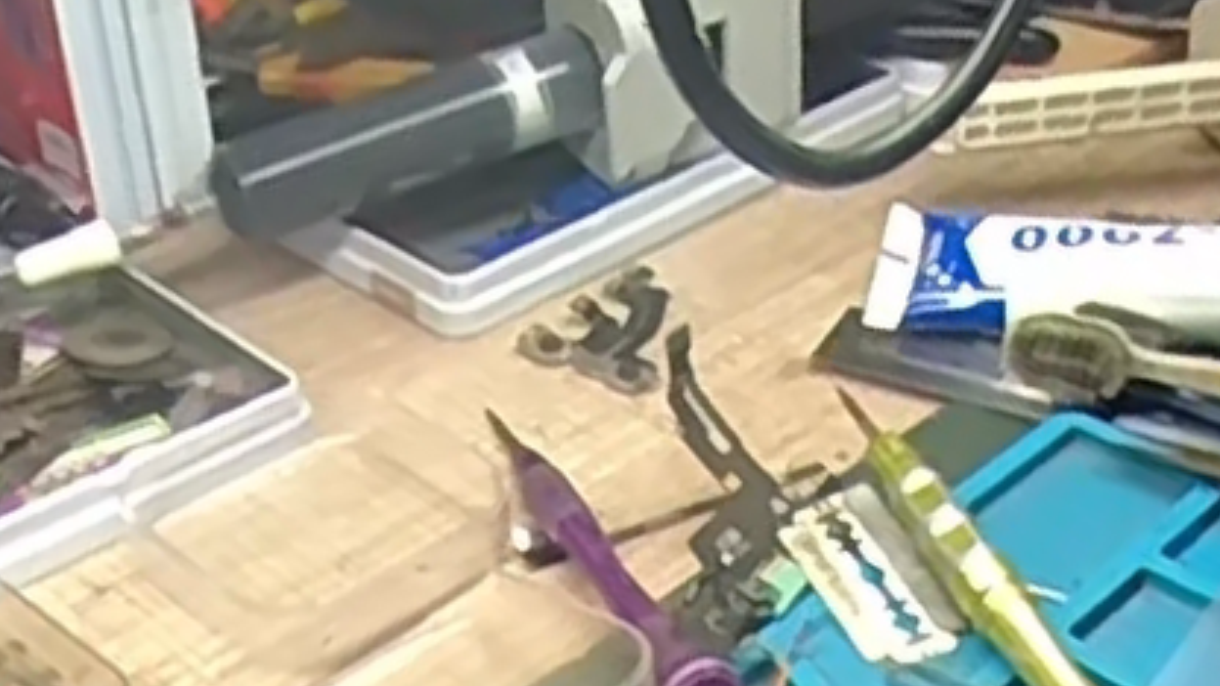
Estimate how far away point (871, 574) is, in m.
0.32
